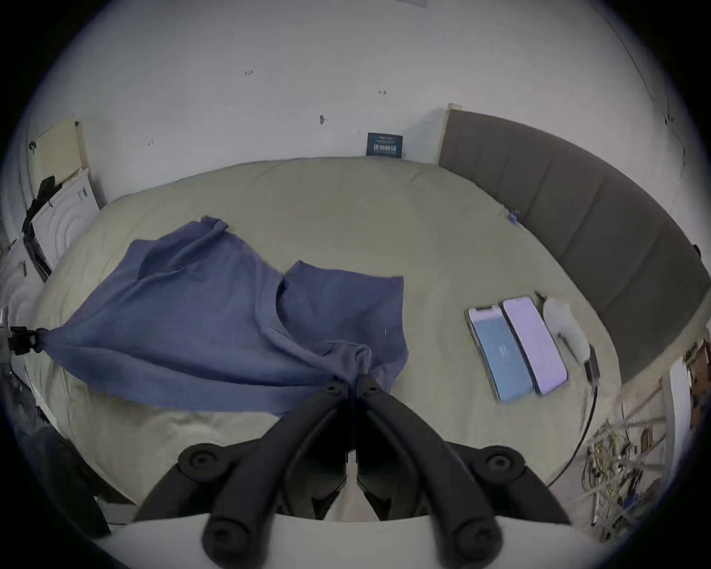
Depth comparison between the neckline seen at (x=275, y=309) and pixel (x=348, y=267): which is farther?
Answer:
Pixel (x=348, y=267).
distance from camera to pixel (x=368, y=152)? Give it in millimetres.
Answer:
905 mm.
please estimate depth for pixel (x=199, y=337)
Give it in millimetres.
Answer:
198 mm.
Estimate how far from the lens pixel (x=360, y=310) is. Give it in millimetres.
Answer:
239 mm.
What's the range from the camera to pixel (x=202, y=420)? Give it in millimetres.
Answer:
146 mm.
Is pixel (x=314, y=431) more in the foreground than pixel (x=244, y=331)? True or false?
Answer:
True.
